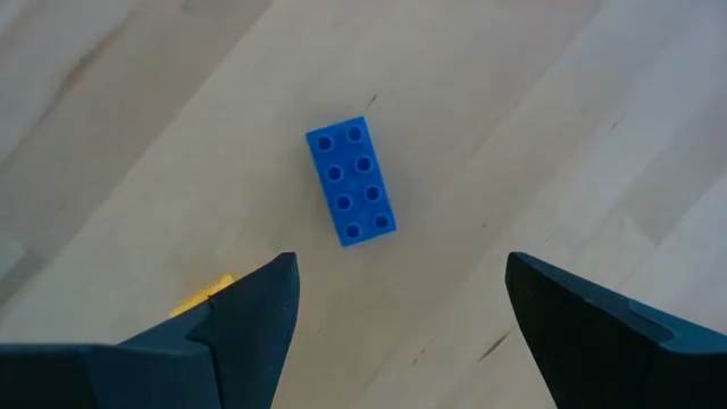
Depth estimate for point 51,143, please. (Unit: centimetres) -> Roughly 19 centimetres from the viewpoint.
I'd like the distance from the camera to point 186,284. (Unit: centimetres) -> It's roughly 21 centimetres from the lens.
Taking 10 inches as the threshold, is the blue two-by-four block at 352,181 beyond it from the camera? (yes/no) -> no
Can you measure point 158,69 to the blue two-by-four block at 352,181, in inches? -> About 5 inches apart.
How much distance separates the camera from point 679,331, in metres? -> 0.06 metres, roughly.
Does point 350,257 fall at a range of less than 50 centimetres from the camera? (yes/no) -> yes
